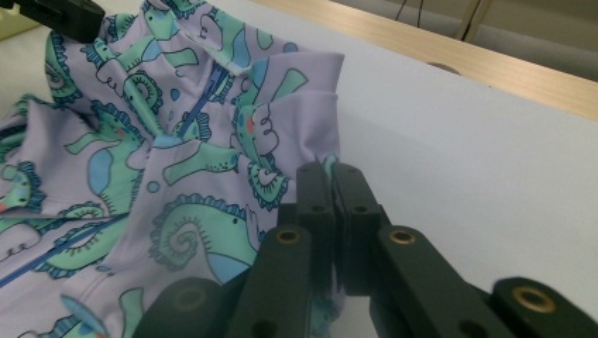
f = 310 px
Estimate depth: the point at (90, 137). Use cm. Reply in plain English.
Along the camera's viewing axis, the point at (90, 137) is 20.9 cm out.
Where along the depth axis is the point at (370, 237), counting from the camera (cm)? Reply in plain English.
From the lens, the point at (370, 237) is about 7.8 cm away.
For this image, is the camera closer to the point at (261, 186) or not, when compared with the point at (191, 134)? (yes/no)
Yes.
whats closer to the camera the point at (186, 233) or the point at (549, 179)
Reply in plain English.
Comparing the point at (186, 233) with the point at (549, 179), the nearer to the camera is the point at (186, 233).
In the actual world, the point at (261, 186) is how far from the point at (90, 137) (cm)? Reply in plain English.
In the real scene, the point at (261, 186) and the point at (90, 137) are separated by 14.0 cm, point to point.
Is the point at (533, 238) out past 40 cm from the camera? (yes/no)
No.
